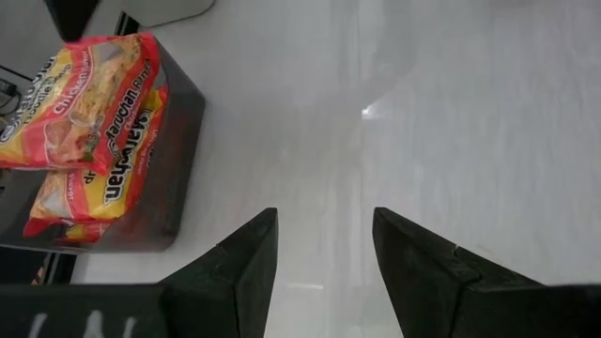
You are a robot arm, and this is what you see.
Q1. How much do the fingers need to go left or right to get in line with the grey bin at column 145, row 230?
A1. For the grey bin at column 145, row 230: 14.4 cm to the left.

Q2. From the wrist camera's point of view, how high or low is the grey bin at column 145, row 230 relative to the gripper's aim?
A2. 7.8 cm down in the wrist view.

